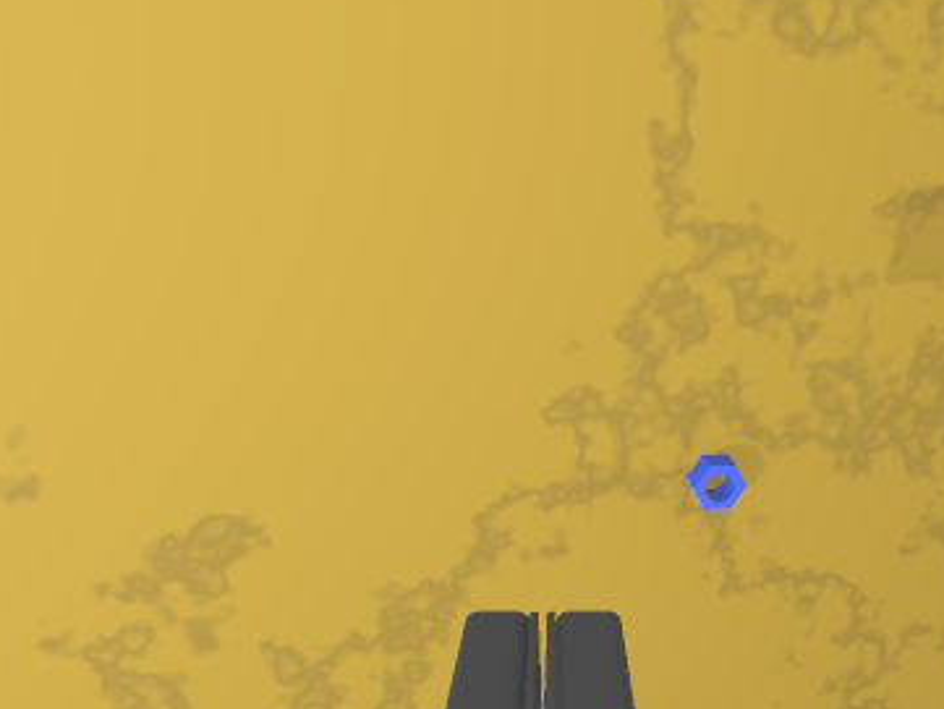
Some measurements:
Please report the left/right offset of the spot at x=882, y=236 from the gripper. (Unit: millimeters)
Should be 63 mm to the right.

Tell me whether the spot at x=882, y=236 is above or below the gripper axis in the wrist view, and how far. (Unit: millimeters)
You need 9 mm up.

in gripper frame, up/down to the spot at x=325, y=166, in millimeters?
About 32 mm up.

The distance from the gripper fingertips to the nut is what, in millimeters?
Distance is 93 mm.

Please say whether the spot at x=325, y=166 lies to the right of the robot's hand.
No.

What is the remaining forward travel for the fingers to reach the spot at x=882, y=236, in millimeters?
Close to 96 mm.

Distance from the jaw tips to the spot at x=325, y=166 along the approach axis, in millimeters?
The spot at x=325, y=166: 76 mm.

